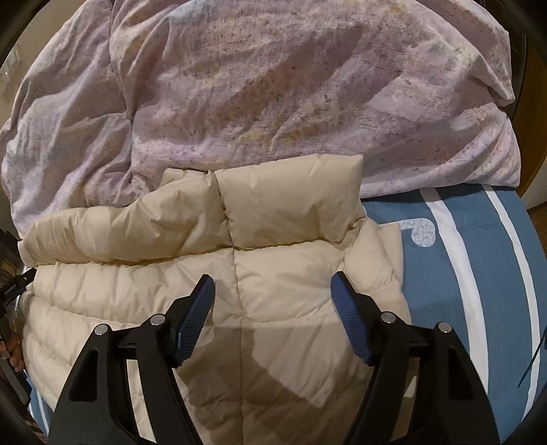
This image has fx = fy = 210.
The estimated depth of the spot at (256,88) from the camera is 13.8 centimeters.
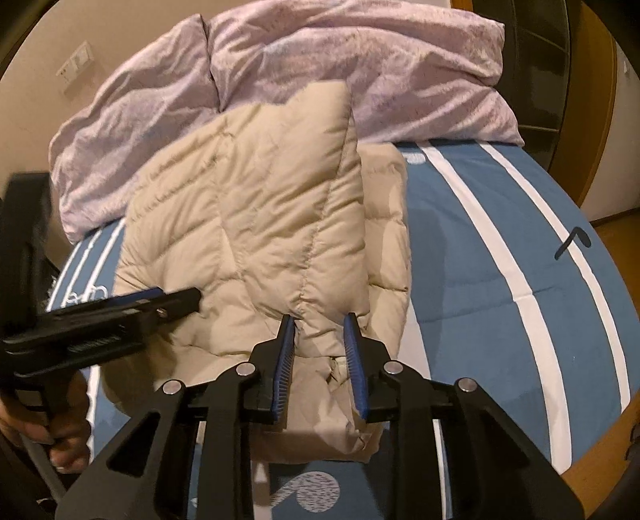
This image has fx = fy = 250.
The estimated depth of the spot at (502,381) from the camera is 13.9 centimeters.
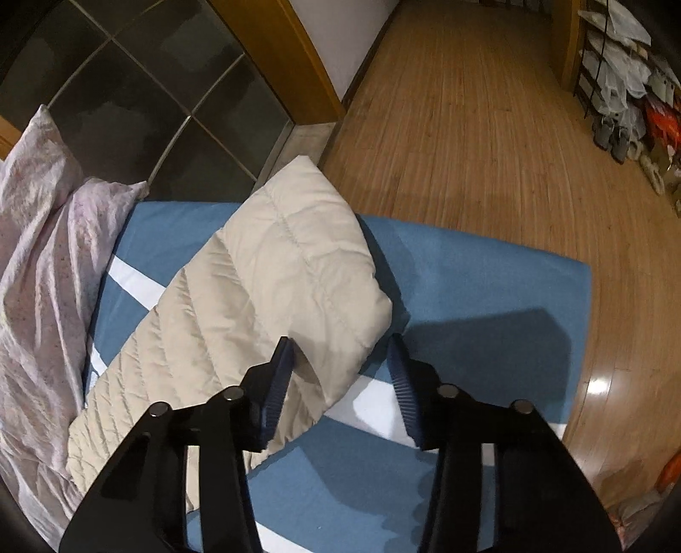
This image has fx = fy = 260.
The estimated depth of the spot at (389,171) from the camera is 102.8 centimeters.
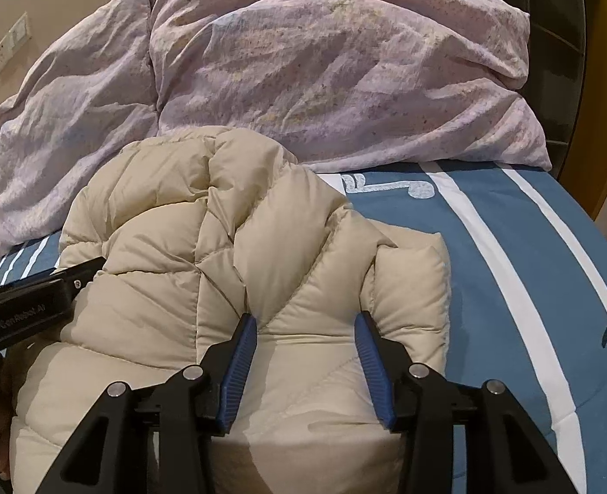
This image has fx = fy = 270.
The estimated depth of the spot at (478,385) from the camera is 12.3 centimeters.
